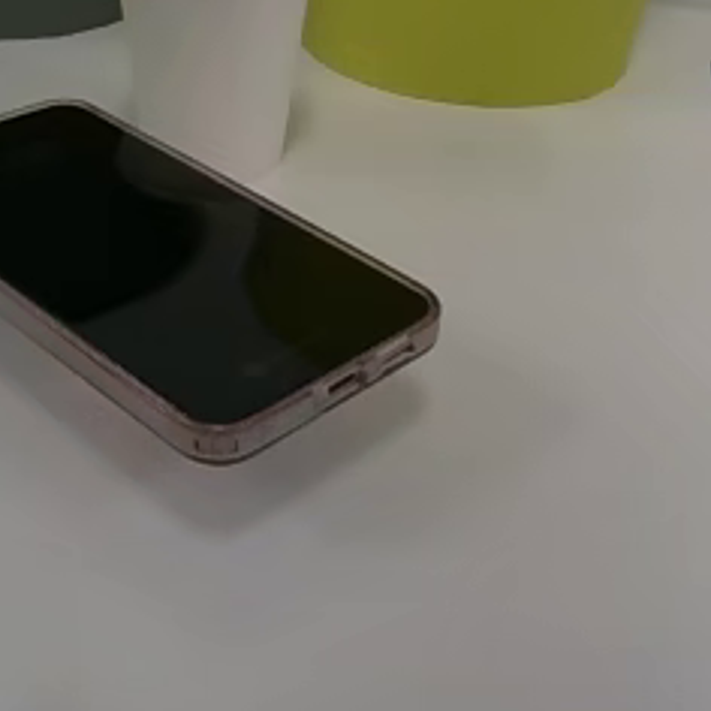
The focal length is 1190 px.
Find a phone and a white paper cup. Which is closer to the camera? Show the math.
Phone: pixel (215, 317), depth ≈ 28.2 cm
White paper cup: pixel (215, 22), depth ≈ 38.2 cm
Depths: 28.2 < 38.2
Answer: phone
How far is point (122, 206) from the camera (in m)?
0.325
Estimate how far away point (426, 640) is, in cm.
25.4
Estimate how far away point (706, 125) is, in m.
0.509
